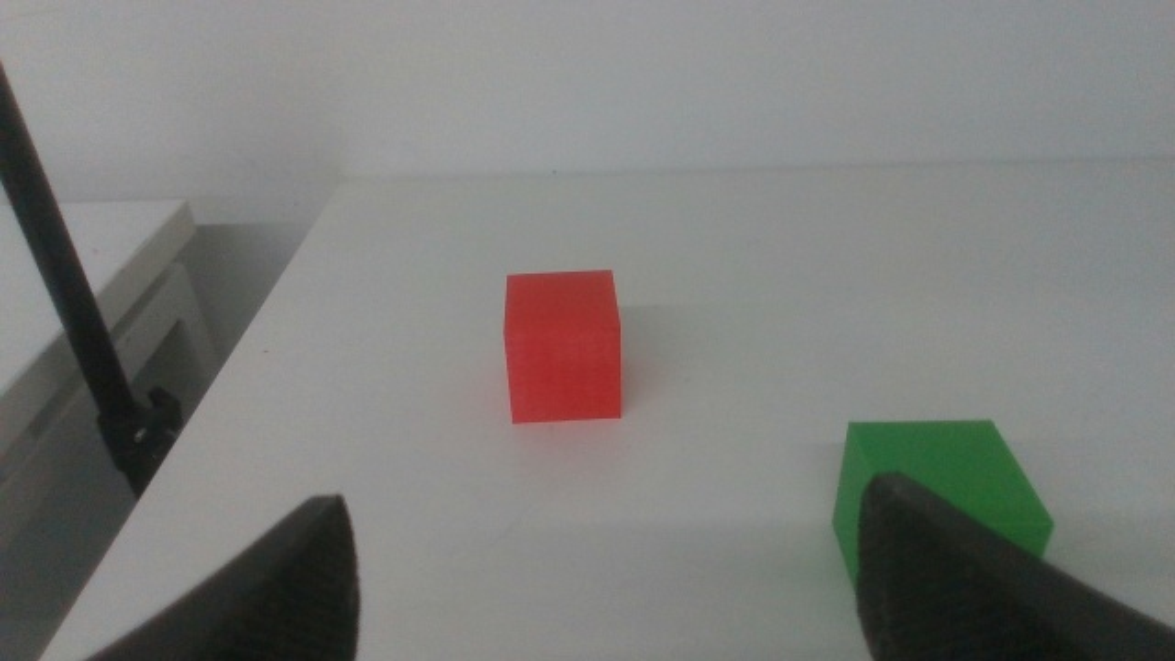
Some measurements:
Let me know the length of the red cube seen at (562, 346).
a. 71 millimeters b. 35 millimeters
a
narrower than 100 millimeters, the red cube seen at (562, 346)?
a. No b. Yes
b
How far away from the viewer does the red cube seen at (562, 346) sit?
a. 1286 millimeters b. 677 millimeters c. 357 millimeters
c
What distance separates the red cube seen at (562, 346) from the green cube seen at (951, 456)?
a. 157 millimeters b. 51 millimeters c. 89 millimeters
a
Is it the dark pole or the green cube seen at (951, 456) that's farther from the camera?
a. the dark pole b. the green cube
a
